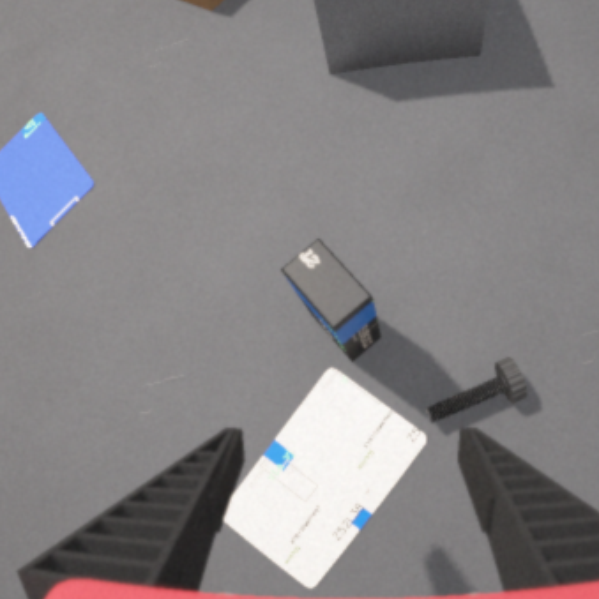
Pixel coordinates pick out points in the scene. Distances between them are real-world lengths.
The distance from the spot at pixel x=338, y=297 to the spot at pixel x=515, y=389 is 8.7 cm.
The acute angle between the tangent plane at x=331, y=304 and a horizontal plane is 0 deg.
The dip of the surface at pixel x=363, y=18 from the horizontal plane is 90 deg.
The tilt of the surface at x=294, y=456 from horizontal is 0 deg.
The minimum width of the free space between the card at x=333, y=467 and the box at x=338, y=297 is 0.7 cm.
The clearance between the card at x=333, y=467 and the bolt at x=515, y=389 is 0.8 cm.
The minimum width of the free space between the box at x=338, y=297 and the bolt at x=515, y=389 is 3.7 cm.
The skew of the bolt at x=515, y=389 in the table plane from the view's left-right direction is 21 deg.
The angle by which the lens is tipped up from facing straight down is 19 deg.
